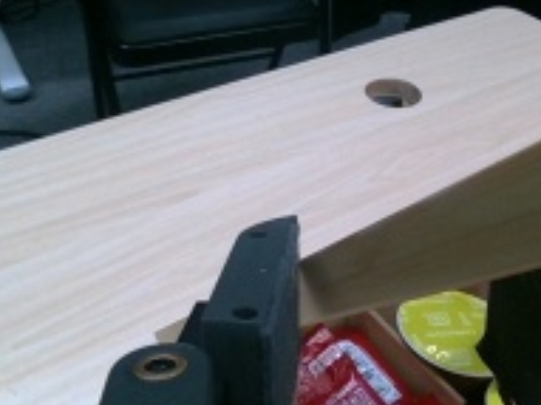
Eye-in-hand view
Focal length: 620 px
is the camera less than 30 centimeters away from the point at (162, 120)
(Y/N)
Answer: N.
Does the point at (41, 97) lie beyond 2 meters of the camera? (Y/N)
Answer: N.
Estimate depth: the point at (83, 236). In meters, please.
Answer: Roughly 0.396 meters.
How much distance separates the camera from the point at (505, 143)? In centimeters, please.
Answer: Roughly 47.8 centimeters.
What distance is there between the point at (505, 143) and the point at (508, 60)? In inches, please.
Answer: Roughly 5.7 inches.
